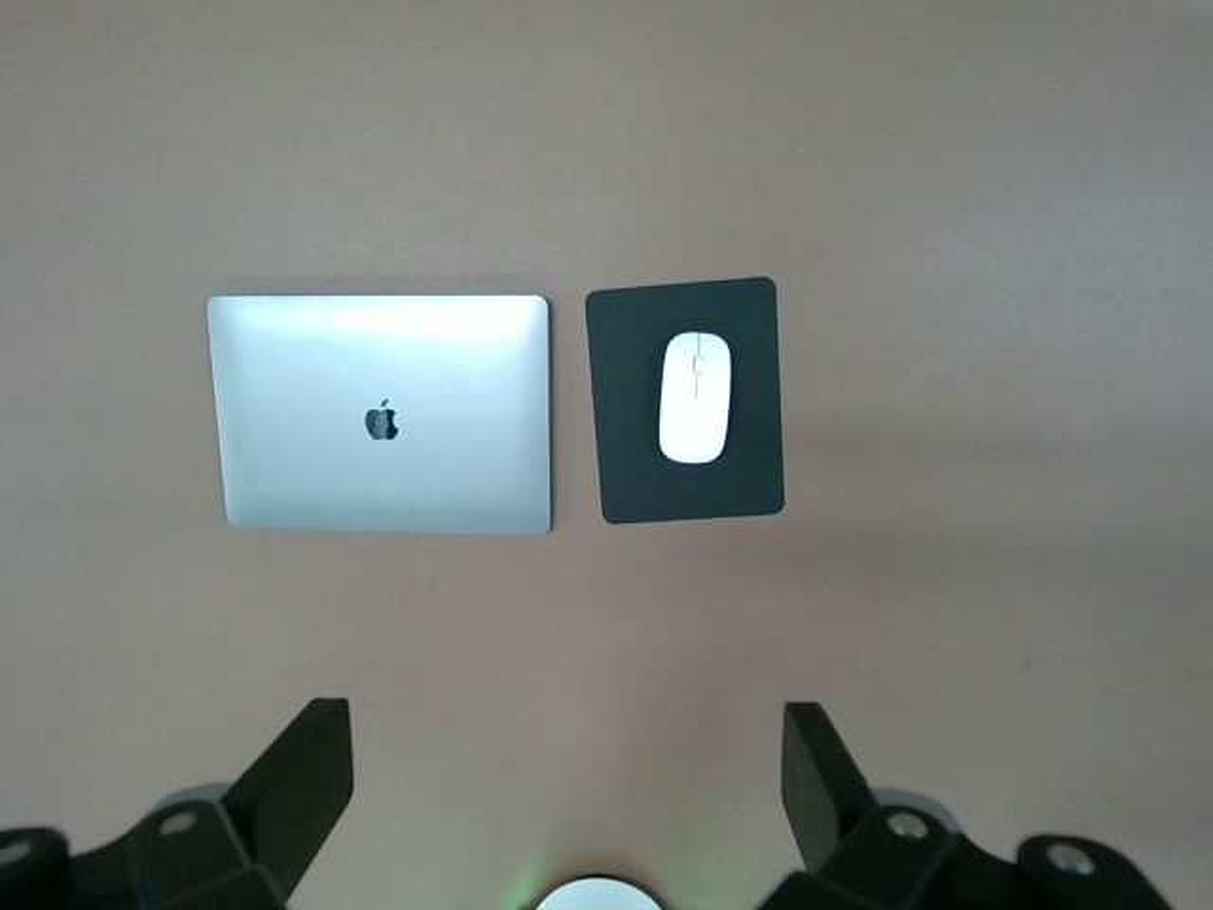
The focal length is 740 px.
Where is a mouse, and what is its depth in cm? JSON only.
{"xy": [696, 370], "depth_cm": 62.2}
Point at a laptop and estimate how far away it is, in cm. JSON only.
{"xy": [372, 412], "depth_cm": 65.3}
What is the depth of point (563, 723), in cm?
71.0
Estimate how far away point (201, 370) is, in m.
0.663
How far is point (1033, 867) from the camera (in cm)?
9.5
